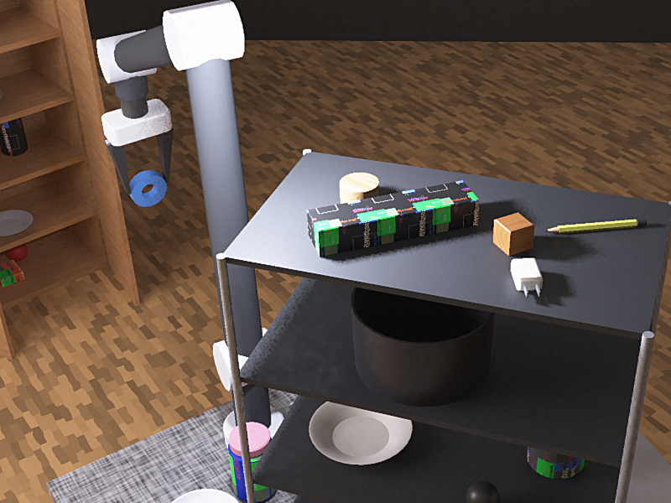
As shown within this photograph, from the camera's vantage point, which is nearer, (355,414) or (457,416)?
(457,416)

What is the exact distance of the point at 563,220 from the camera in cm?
116.4

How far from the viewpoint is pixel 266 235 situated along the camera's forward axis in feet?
3.815

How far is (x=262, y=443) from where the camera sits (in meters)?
1.483

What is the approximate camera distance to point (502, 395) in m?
1.181

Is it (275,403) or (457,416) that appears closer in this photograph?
(457,416)

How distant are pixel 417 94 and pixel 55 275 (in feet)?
5.716

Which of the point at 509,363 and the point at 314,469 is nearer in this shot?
the point at 509,363

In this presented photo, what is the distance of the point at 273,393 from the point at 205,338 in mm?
1160

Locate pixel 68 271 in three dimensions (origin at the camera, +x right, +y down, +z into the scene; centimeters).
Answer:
(-83.4, 6.2, 315.2)

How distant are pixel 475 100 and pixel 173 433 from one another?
107.30 inches

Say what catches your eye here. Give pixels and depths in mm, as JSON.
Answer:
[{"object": "pencil", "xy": [598, 226], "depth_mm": 1139}, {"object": "plug", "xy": [527, 275], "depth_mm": 1048}]

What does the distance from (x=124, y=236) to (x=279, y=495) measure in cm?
148.0

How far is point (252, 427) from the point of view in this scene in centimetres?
151.3

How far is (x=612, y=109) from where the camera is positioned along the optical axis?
3976mm

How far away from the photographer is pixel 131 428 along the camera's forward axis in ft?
8.449

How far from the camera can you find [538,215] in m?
1.177

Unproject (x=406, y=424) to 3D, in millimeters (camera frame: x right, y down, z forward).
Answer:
(96, 236, 1373)
